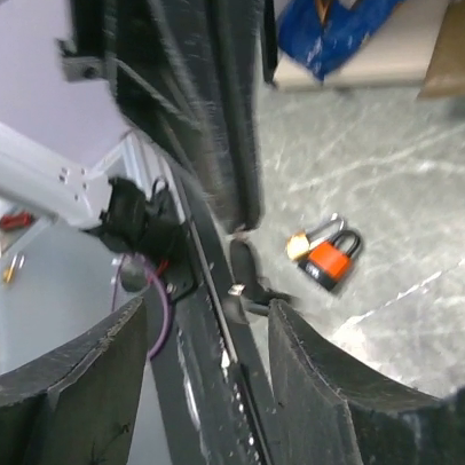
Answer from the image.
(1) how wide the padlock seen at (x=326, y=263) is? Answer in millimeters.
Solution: Roughly 42 millimeters.
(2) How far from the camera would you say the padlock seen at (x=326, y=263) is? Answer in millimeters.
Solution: Roughly 489 millimeters from the viewpoint.
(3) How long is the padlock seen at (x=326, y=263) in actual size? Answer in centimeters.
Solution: Best guess, 7.2 centimeters.
